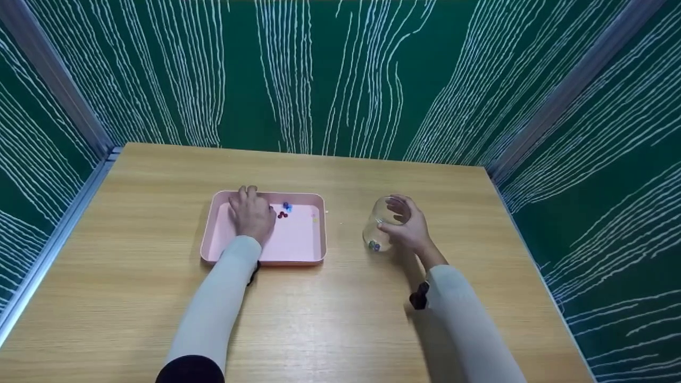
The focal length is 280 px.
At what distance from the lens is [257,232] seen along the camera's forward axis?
1.943 ft

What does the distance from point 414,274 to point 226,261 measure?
0.42 m

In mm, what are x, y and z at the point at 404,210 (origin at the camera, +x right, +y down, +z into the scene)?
(175, 38, 638)

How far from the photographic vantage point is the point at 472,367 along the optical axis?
0.41 metres

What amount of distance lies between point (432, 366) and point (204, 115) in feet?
2.57

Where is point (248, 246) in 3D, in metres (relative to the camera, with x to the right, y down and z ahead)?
(-0.147, 0.098, 0.523)

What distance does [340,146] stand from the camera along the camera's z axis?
33.31 inches

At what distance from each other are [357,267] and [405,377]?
0.746 ft

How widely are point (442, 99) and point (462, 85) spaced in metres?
0.05

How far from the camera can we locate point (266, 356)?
0.51 meters

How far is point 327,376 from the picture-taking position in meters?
0.51

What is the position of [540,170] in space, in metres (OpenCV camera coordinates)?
(0.598, -0.065, 0.788)

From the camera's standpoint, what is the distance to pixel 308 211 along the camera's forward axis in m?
0.72

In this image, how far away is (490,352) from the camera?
0.41 metres

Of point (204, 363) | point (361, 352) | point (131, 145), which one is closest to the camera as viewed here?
point (204, 363)

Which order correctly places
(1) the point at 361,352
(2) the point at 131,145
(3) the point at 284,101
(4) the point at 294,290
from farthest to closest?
(2) the point at 131,145 → (3) the point at 284,101 → (4) the point at 294,290 → (1) the point at 361,352

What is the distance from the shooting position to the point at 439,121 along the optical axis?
2.574 feet

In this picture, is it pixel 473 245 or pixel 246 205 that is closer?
pixel 246 205

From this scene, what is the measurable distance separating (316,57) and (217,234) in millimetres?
462

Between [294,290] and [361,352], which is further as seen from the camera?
[294,290]

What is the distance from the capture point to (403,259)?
0.68 m

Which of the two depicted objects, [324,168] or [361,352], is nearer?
[361,352]

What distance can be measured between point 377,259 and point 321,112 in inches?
15.92
